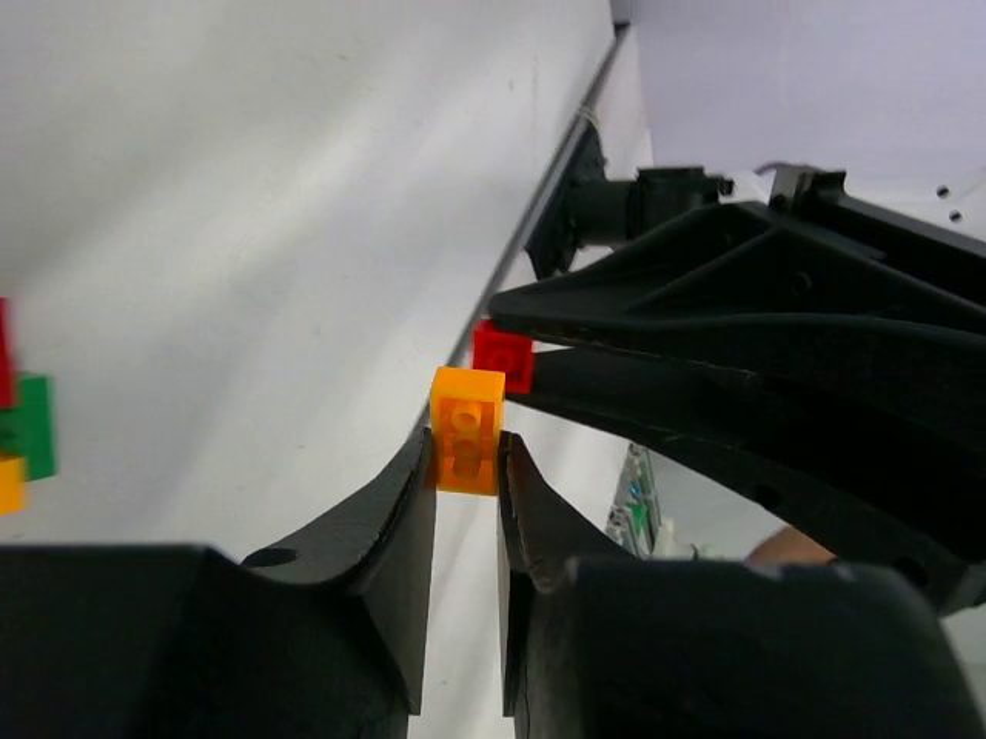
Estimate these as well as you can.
Judging by the image, how wide do you think the orange brick is? Report lengths in cm.

1.6 cm.

How far from the camera would you say the orange brick is?
A) 14.1 cm
B) 26.6 cm

A)

Need to know how long the orange brick is before moving on.
A) 19.1 cm
B) 10.4 cm
C) 3.1 cm
D) 5.7 cm

C)

